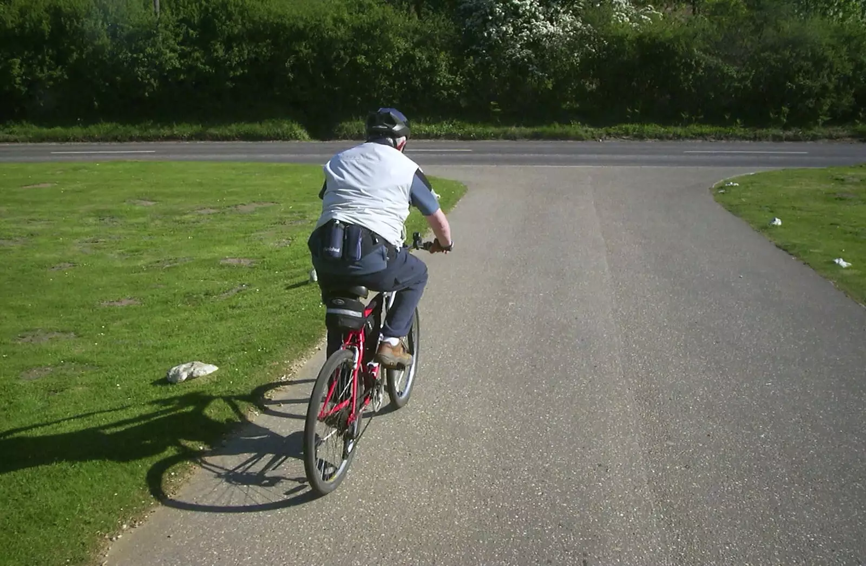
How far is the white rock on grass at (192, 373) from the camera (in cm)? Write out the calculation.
Opposite edges: (167, 380), (217, 366)
True size ≈ 38.4 cm
Size in pixels = √((217 − 167)² + (380 − 366)²) = 52 px
Focal length ≈ 870 px
Distance from the camera = focal length × true size ÷ size in pixels = 870 × 38.4 ÷ 52 = 642.5 cm
